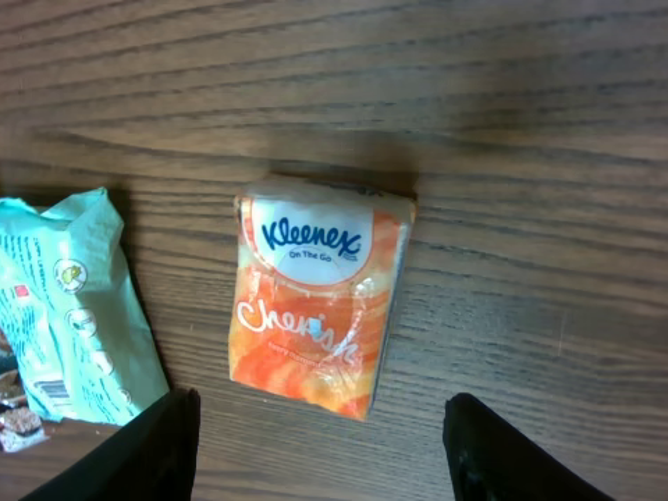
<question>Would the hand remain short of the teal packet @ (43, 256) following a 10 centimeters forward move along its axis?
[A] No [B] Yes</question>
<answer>A</answer>
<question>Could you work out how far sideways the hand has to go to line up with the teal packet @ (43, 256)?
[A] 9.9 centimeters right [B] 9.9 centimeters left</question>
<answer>B</answer>
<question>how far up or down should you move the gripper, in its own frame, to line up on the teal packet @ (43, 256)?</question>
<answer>0.3 centimeters up</answer>
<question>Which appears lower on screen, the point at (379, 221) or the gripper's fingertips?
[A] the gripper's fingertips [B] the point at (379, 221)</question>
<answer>A</answer>
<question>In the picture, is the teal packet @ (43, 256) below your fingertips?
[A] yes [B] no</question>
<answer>B</answer>
